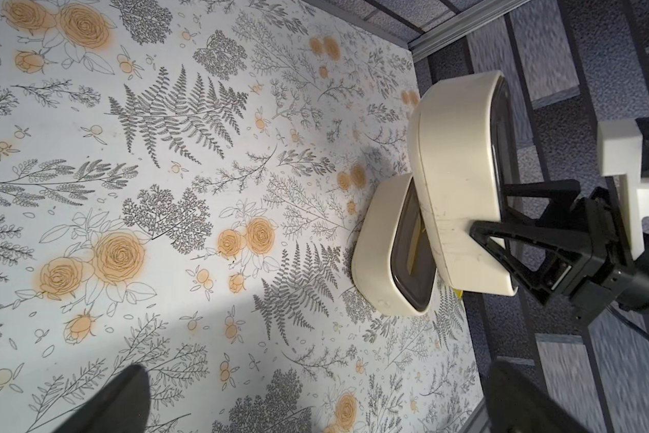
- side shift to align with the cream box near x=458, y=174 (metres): 0.122 to the right
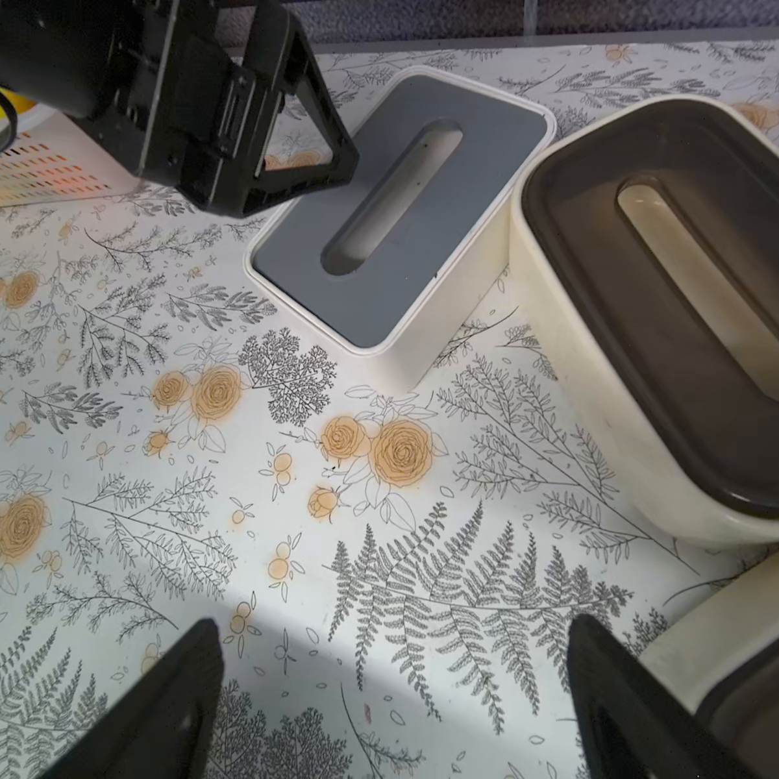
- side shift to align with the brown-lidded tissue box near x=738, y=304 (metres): 0.145 to the right
